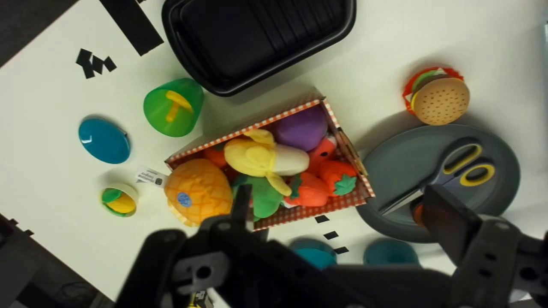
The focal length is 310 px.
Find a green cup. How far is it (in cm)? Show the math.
Pixel: (156, 112)
Edge pixels: (149, 122), (203, 95)
Size in pixels = sqrt((203 - 149)^2 + (122 - 95)^2) = 60 px
True size ≈ 8.9 cm
Distance from the camera = focal length * true size / size in pixels = 310 * 8.9 / 60 = 46.0 cm
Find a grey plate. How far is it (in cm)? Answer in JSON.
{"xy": [394, 158], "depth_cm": 52.1}
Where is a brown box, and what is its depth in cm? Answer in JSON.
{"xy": [339, 203], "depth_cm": 47.5}
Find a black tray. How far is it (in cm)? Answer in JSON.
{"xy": [227, 39], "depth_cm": 45.6}
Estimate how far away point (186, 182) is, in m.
0.432
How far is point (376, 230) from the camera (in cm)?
57.3
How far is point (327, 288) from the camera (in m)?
0.077
